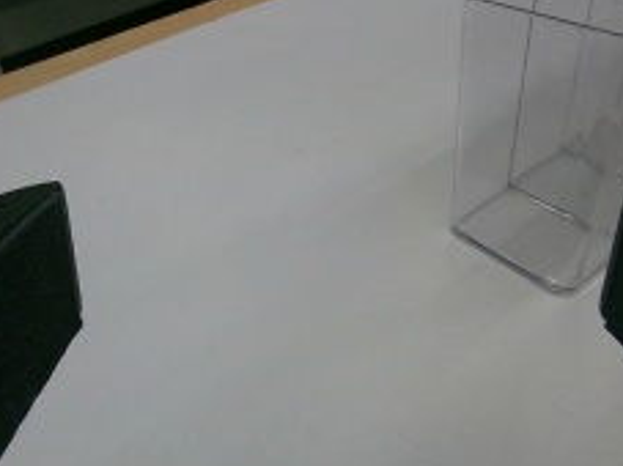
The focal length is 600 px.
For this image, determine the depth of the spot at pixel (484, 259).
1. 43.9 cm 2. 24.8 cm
2.
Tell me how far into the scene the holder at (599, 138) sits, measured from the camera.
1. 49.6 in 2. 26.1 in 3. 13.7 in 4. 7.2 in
4.
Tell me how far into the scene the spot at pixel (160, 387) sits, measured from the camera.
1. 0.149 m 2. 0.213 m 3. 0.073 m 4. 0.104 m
2.
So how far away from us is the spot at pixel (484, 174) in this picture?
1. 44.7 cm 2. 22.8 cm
2.
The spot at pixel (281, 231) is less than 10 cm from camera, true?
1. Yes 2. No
2.
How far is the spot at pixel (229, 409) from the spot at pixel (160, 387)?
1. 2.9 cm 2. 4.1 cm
1.
